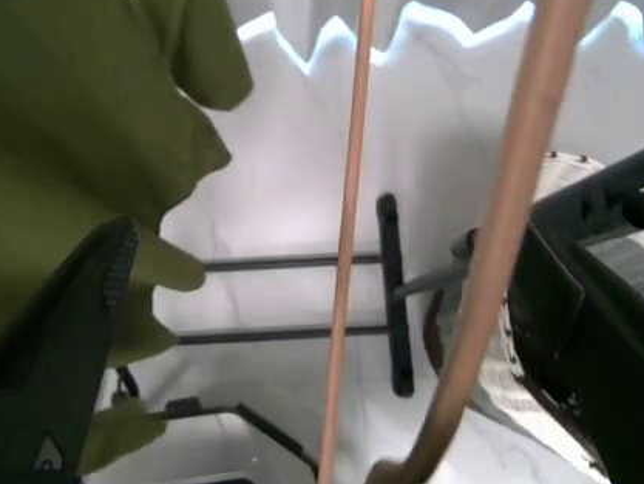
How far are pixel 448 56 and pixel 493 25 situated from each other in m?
0.116

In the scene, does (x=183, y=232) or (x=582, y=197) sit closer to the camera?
(x=582, y=197)

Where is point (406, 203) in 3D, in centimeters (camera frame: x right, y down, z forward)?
(17.6, -8.1, 106.2)

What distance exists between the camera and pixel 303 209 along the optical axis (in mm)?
1046

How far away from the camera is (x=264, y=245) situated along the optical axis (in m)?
1.029

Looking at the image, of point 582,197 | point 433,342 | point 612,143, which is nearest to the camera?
point 582,197

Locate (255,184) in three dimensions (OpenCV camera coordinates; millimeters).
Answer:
(-140, -120, 1047)

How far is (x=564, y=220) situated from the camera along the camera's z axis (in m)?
0.368

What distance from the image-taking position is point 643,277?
801 millimetres

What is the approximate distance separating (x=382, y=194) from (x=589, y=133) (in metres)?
0.481

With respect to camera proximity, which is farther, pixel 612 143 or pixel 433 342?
pixel 612 143

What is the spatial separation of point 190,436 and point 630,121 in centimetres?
114.9

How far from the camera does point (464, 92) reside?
43.56 inches

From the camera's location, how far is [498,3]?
1.039 metres

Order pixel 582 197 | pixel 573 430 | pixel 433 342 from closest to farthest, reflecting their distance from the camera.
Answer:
pixel 582 197
pixel 573 430
pixel 433 342

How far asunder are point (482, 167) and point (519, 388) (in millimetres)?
608

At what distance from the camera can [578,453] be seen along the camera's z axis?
0.585 m

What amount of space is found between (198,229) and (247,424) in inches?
15.85

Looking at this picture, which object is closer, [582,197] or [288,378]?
[582,197]

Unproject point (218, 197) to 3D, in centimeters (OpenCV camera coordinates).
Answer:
(-21.7, -9.4, 103.7)

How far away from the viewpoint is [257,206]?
3.412 feet

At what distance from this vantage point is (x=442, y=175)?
42.37 inches

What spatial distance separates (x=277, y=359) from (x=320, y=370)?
3.48 inches
